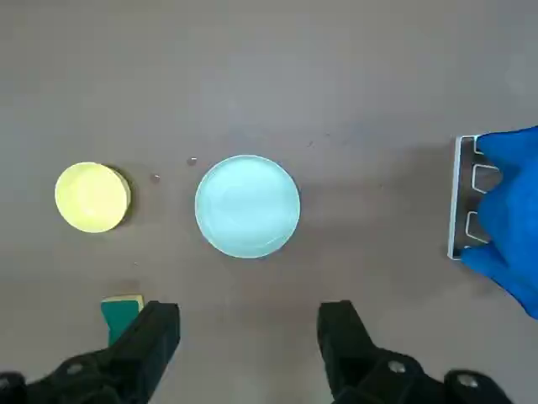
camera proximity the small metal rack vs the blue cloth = the blue cloth
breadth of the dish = 12.1cm
